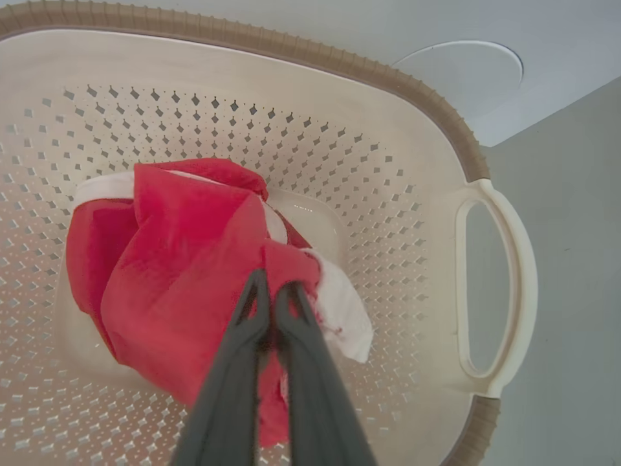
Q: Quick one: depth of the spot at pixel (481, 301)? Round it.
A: 39cm
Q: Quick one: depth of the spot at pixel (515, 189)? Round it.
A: 40cm
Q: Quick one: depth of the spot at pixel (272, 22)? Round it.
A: 24cm
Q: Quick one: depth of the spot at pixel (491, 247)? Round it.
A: 40cm
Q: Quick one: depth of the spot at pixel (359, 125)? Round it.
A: 21cm
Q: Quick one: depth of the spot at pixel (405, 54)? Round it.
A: 28cm
